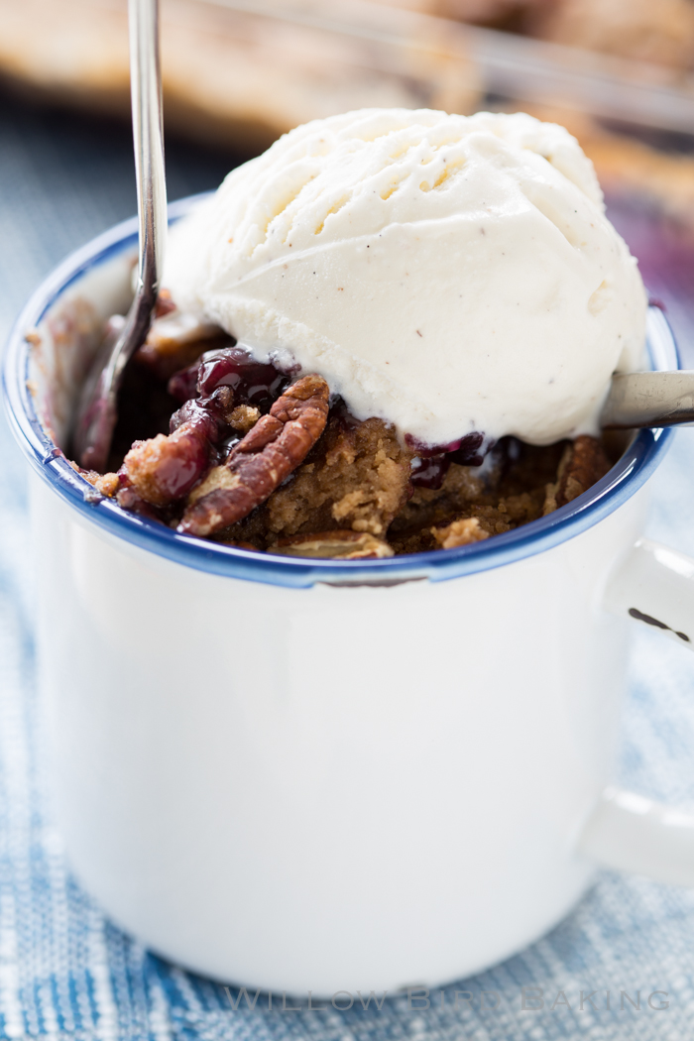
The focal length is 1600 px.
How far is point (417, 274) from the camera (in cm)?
20.2
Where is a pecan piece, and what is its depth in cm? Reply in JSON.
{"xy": [259, 458], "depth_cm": 19.7}
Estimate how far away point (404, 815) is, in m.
0.207
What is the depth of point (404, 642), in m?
0.191
